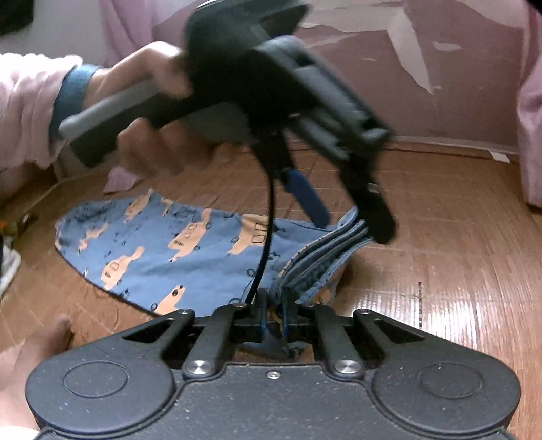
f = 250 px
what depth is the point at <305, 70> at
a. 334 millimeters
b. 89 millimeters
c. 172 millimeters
b
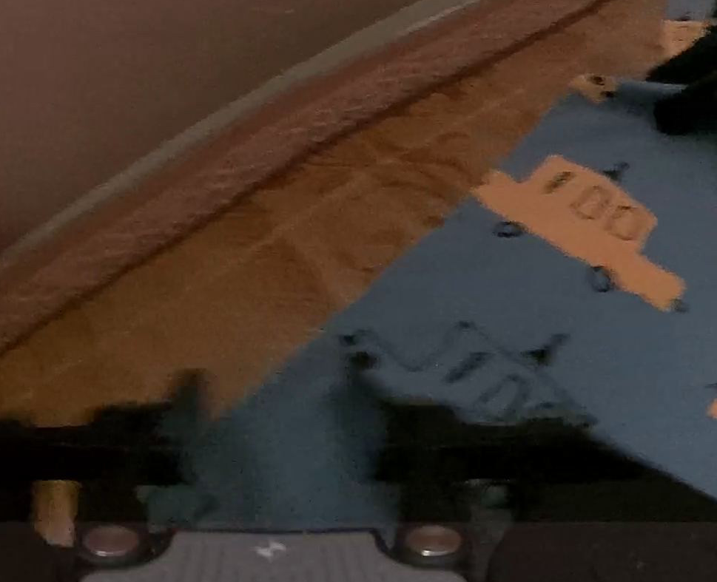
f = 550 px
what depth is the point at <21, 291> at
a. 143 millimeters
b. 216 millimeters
b
